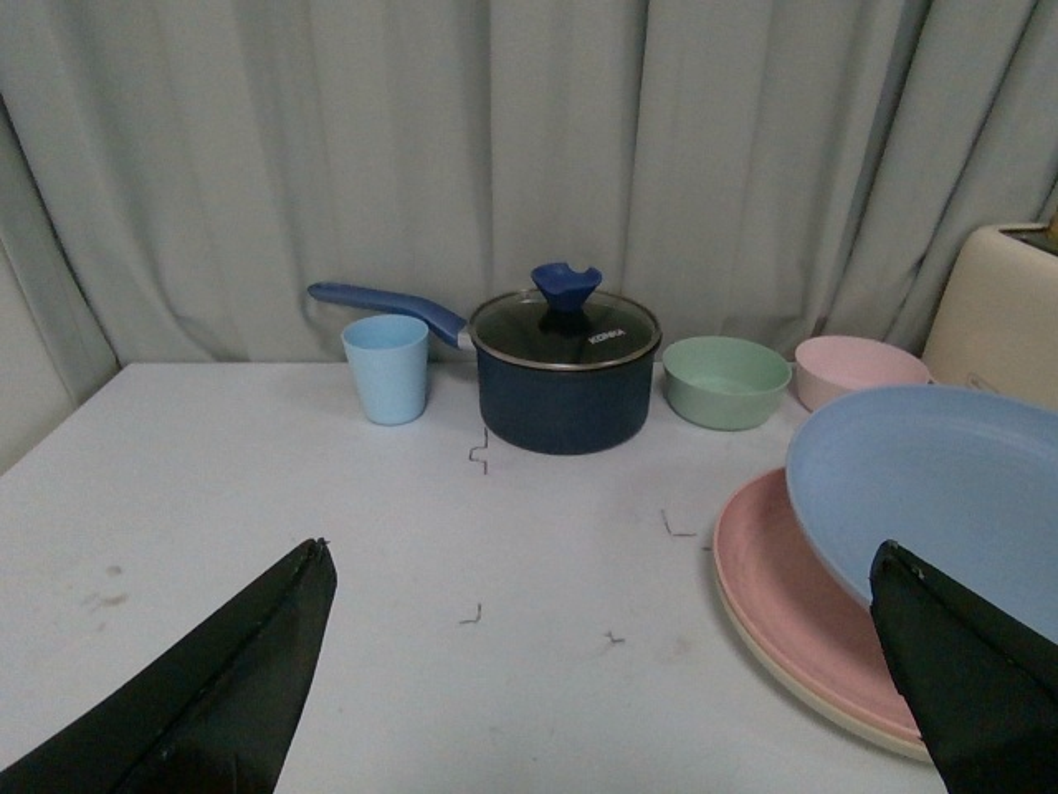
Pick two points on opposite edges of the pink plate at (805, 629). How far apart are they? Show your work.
Actual size: about 17.1 cm
Edges: (731, 499), (873, 741)
Apparent size = sqrt((873 - 731)^2 + (741 - 499)^2) = 281 px
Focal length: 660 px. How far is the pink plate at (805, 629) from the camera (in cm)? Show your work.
Distance from the camera = focal length * actual size / apparent size = 660 * 17.1 / 281 = 40.2 cm
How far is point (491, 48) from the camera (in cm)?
53.0
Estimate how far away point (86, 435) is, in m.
0.604
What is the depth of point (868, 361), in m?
0.670
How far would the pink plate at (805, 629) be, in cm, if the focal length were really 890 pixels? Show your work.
Distance from the camera = focal length * actual size / apparent size = 890 * 17.1 / 281 = 54.2 cm
